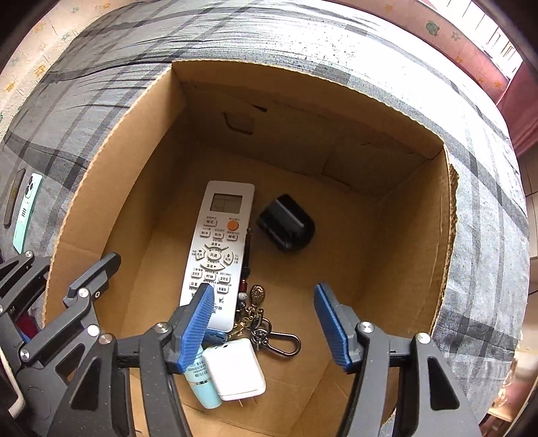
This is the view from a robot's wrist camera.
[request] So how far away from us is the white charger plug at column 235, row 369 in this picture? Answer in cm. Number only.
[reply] 13.8
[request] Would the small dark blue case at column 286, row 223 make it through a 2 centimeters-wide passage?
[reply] No
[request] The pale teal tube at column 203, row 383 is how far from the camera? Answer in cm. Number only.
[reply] 13.6
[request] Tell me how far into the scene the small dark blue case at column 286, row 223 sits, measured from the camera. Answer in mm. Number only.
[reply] 164
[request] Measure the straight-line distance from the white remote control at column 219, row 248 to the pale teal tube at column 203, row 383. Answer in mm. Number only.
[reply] 120
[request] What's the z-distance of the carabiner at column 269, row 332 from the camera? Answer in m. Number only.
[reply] 0.164
